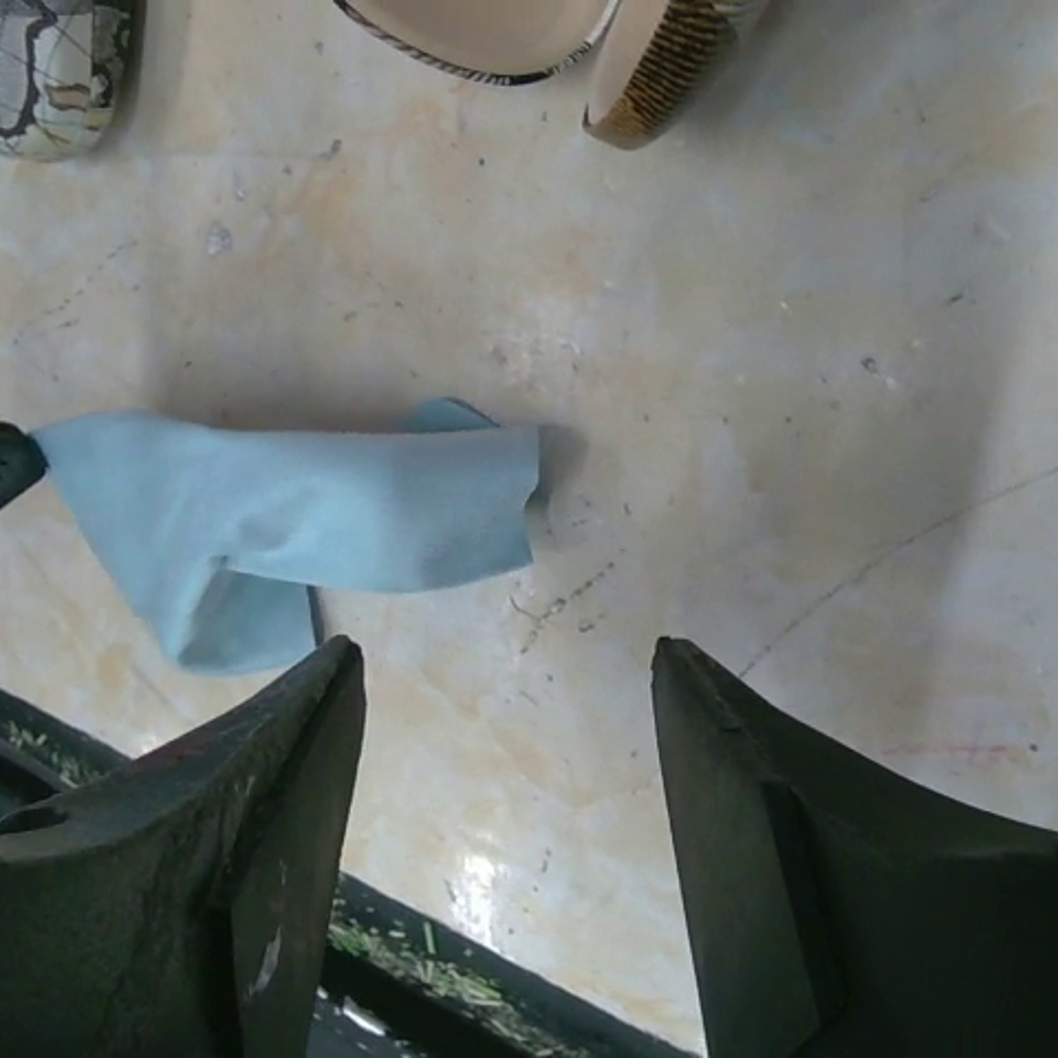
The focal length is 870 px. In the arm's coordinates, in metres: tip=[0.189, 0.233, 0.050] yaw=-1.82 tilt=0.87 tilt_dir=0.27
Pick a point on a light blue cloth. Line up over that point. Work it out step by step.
Light blue cloth: pixel (214, 527)
Going straight down, the gripper lands at: (613, 607)
Offset right in the image ≈ -0.073 m
Offset up in the image ≈ 0.016 m
Image right, in the arm's axes = (cos(yaw), sin(yaw)) = (cos(-1.82), sin(-1.82)) = (-0.247, -0.969)
Image up, in the arm's axes = (-sin(yaw), cos(yaw)) = (0.969, -0.247)
Move = offset right × image right + offset up × image up = -0.073 × (-0.247, -0.969) + 0.016 × (0.969, -0.247) = (0.034, 0.067) m
Goal = tip + move = (0.189, 0.233) + (0.034, 0.067) = (0.223, 0.300) m
Length of the move = √(0.034² + 0.067²) = 0.075 m
Lined up before the move (within 0.02 m)? 0.075 ≥ 0.02, so no
